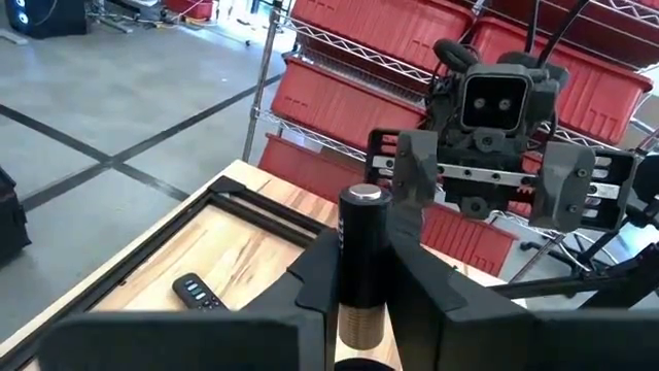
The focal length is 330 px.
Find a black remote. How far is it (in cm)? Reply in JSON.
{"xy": [193, 292], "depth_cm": 51.4}
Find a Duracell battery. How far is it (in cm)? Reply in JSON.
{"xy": [365, 200], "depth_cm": 8.8}
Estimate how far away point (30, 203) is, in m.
1.471
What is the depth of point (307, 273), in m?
0.072
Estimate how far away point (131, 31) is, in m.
3.632
